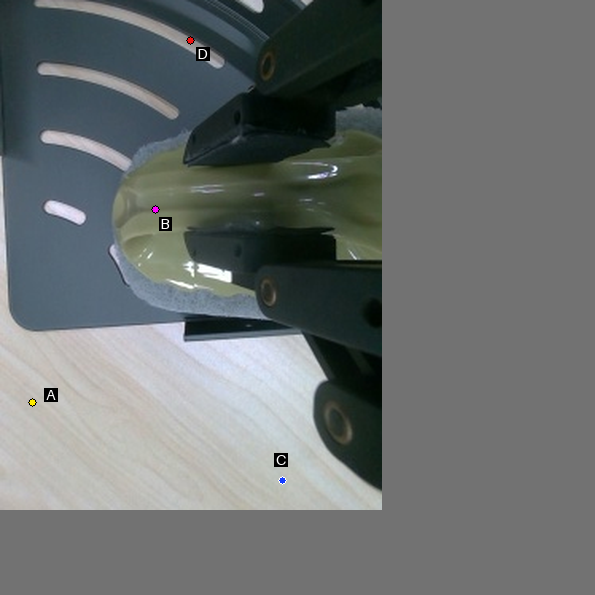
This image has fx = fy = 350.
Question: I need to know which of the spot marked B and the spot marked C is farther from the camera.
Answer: spot marked C

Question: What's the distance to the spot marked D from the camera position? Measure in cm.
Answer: 19.3

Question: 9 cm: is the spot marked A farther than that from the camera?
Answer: Yes.

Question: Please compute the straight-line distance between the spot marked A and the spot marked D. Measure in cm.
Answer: 22.7

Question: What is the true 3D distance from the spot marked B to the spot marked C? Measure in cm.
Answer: 18.3

